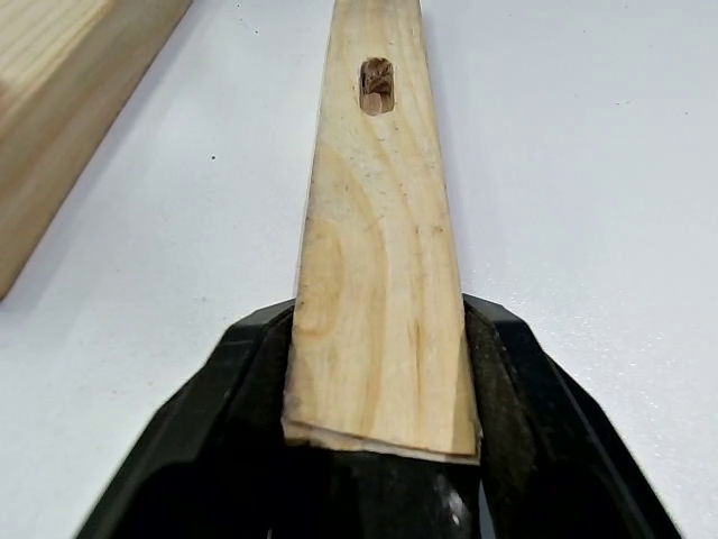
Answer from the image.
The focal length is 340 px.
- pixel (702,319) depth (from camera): 10.2 cm
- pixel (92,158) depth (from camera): 13.5 cm
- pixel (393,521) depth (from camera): 6.5 cm
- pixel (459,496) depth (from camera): 6.6 cm
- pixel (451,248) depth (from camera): 9.0 cm
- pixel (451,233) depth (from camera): 9.2 cm
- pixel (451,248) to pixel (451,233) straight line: 0.5 cm
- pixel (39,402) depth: 9.2 cm
